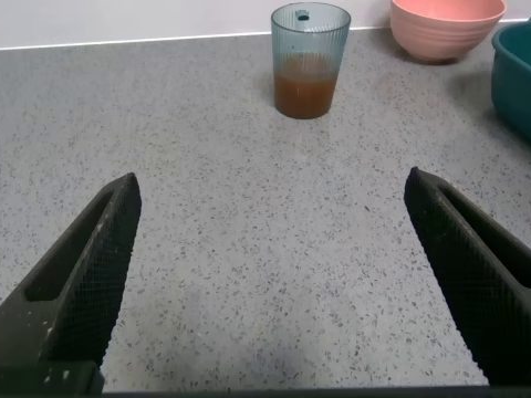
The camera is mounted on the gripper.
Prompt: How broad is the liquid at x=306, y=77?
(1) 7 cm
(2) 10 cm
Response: 1

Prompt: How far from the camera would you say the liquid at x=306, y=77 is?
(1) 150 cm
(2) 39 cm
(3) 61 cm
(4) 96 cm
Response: 2

